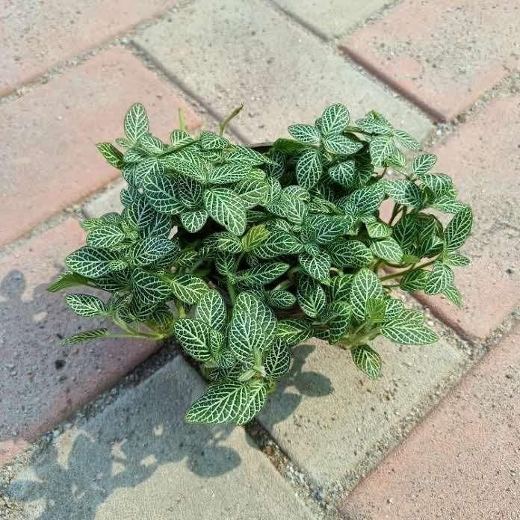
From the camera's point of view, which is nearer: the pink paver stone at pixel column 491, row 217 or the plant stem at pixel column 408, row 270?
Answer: The plant stem.
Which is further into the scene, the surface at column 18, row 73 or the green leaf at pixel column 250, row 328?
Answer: The surface at column 18, row 73.
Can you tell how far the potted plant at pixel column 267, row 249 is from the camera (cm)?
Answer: 52.8 centimeters.
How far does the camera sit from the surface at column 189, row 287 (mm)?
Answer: 525 millimeters.
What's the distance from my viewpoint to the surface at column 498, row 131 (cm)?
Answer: 74.7 centimeters.
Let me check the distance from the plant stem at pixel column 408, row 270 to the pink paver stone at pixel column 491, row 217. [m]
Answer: 0.168 meters.
